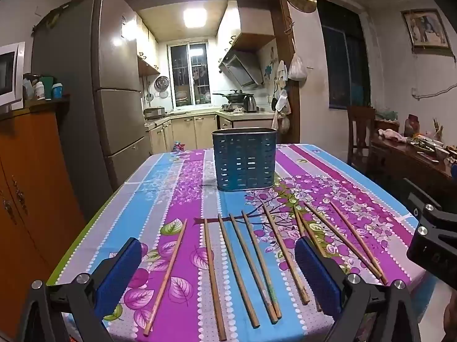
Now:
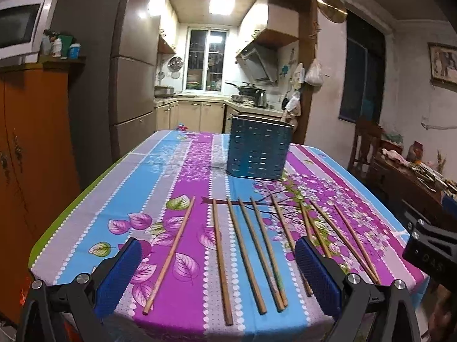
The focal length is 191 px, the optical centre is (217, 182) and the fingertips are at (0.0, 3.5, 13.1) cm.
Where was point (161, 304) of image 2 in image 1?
[160, 326]
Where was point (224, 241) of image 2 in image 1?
[216, 259]
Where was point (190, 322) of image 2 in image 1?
[186, 340]
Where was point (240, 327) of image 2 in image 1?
out of view
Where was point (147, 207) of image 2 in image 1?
[143, 235]
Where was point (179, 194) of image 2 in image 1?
[172, 218]
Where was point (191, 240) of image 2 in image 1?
[185, 263]
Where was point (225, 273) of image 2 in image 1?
[218, 291]
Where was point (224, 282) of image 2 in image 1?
[217, 300]
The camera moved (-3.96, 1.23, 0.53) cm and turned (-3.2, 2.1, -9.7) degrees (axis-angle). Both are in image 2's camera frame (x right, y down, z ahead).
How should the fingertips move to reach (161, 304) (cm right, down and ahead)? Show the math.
Match in image 1: (160, 326)
Lens distortion: too large to triangulate
Depth by eye ≈ 17.1 cm
Right of the camera ≈ -6.1 cm
Down from the camera ≈ 13.3 cm
Offset = (right, down, depth) - fingertips = (-6.1, 13.3, 17.1) - (0.0, 3.5, 13.1) = (-6.1, 9.8, 4.0) cm
Between the fingers? no
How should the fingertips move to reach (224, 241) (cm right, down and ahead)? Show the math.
Match in image 1: (216, 259)
Lens distortion: small
With the camera's turn undone = (216, 259) rotated by (3.2, -2.1, 9.7) degrees = (197, 245)
Parallax in x = 197 - 224 = -27 px
Pixels from centre = 197 - 217 = -20 px
Depth = (focal length * move right - pixels from centre * move ahead) / parallax = (191 * (-3.96) - (-20) * 0.53) / (-27) = (-756.36 - (-10.6)) / (-27) = -745.76 / (-27) = 27.6 cm
Right of the camera ≈ 1.0 cm
Down from the camera ≈ 8.7 cm
Offset = (right, down, depth) - fingertips = (1.0, 8.7, 27.6) - (0.0, 3.5, 13.1) = (1.0, 5.2, 14.5) cm
Between the fingers? no
